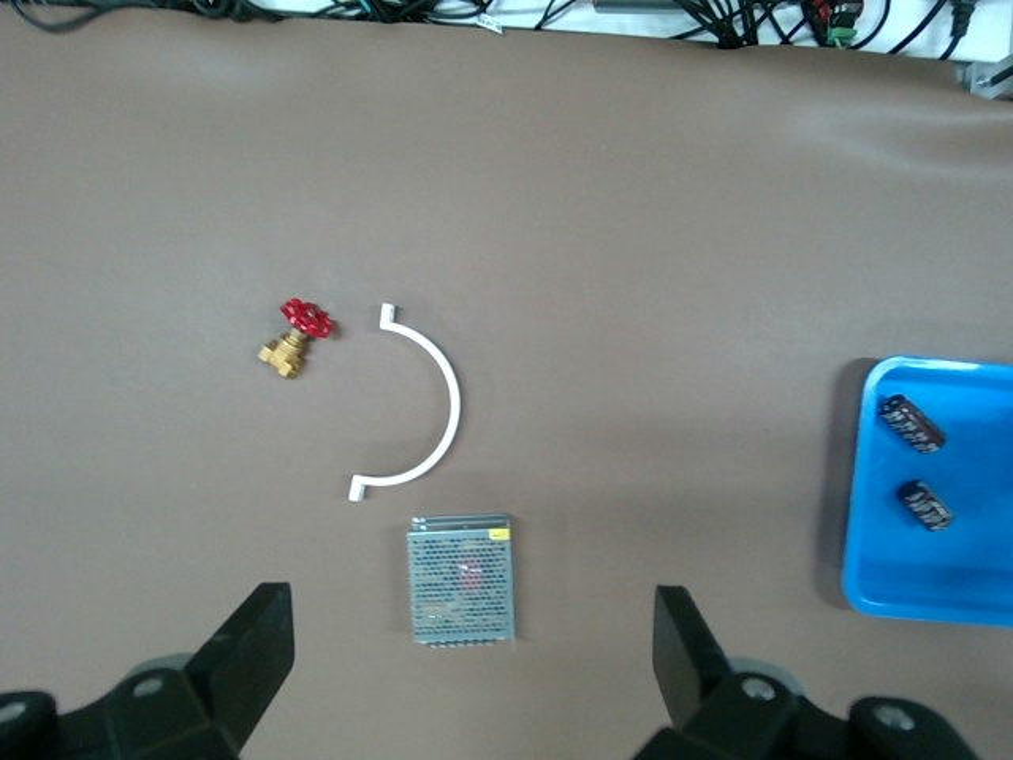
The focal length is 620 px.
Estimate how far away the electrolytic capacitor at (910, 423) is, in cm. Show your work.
True size ≈ 6.7 cm
Edges: (887, 400), (937, 450)
Size in the image = √((937 − 887)² + (450 − 400)²) = 71 px
Distance = focal length × true size ÷ size in the image = 620 × 6.7 ÷ 71 = 58.5 cm
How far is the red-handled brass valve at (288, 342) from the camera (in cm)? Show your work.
True size ≈ 7.4 cm
Edges: (271, 365), (316, 306)
Size in the image = √((316 − 271)² + (365 − 306)²) = 74 px
Distance = focal length × true size ÷ size in the image = 620 × 7.4 ÷ 74 = 62.0 cm
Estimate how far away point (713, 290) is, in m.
0.63
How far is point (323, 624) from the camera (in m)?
0.63
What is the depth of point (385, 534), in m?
0.63
